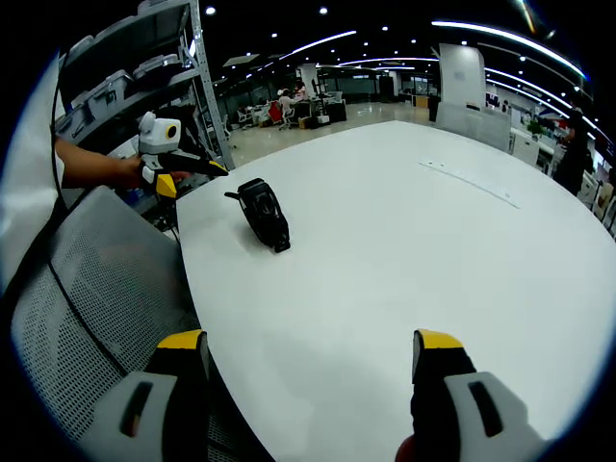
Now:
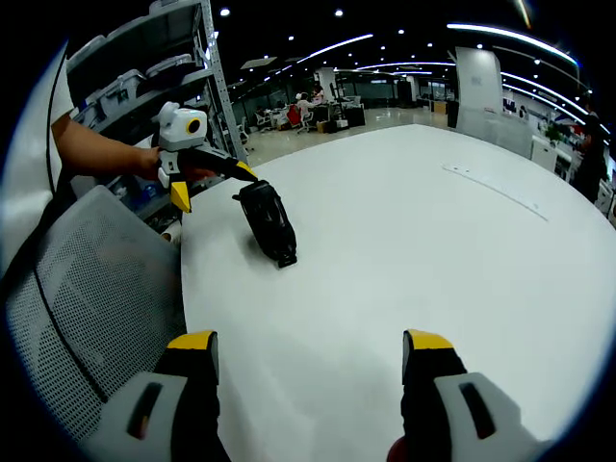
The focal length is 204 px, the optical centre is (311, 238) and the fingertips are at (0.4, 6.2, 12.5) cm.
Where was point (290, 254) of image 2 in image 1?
[285, 240]
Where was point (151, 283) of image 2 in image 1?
[157, 277]
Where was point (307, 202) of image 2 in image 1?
[296, 197]
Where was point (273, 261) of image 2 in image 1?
[269, 247]
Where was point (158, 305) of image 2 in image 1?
[165, 298]
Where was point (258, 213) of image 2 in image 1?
[256, 206]
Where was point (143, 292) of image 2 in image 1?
[151, 285]
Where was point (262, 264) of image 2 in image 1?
[258, 251]
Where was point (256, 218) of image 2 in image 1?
[254, 211]
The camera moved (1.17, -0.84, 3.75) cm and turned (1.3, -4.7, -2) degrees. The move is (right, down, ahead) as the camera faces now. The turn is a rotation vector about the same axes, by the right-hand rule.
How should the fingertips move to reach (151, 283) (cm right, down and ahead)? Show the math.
Same point in image 1: (157, 277)
Lens distortion: too large to triangulate
Depth ~ 20.8 cm
Right of the camera ~ -21.8 cm
Down from the camera ~ 6.2 cm
From the fingertips = (right, down, depth) - fingertips = (-21.8, 6.2, 20.8) - (0.4, 6.2, 12.5) = (-22.2, 0.0, 8.3) cm
Is that point where the fingertips would close? no
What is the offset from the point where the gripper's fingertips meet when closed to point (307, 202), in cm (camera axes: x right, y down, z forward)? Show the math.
Same point in image 1: (296, 197)
Lens distortion: small
With the camera's turn undone = (296, 197) rotated by (-1.3, 4.7, 2) degrees = (314, 202)
Disparity in x = 314 - 307 = 7 px, too small to triangulate
Depth ~ 35.5 cm
Right of the camera = (x - centre x) * depth / focal length = (307 - 311) * 35.5 / 204 = -0.7 cm
Down from the camera = (y - centre y) * depth / focal length = (202 - 238) * 35.5 / 204 = -6.3 cm
From the fingertips = (right, down, depth) - fingertips = (-0.7, -6.3, 35.5) - (0.4, 6.2, 12.5) = (-1.1, -12.5, 23.0) cm
Is that point where the fingertips would close? no
